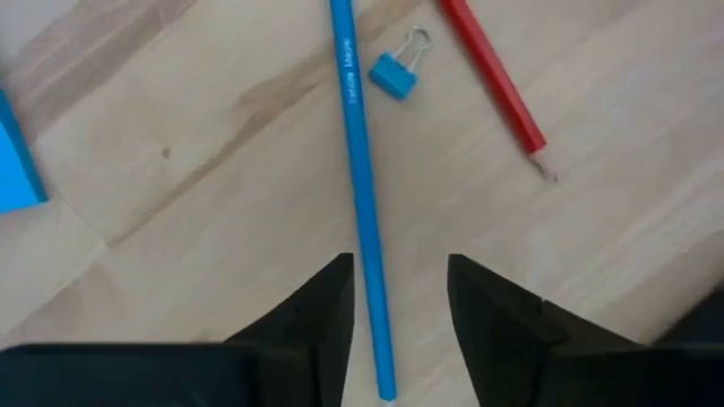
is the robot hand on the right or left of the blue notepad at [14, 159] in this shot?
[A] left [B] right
[B] right
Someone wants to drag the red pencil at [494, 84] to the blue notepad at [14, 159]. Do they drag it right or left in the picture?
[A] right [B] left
[B] left
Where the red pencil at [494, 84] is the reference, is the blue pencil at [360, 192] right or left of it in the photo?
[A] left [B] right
[A] left
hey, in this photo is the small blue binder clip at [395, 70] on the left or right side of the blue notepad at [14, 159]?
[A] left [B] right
[B] right
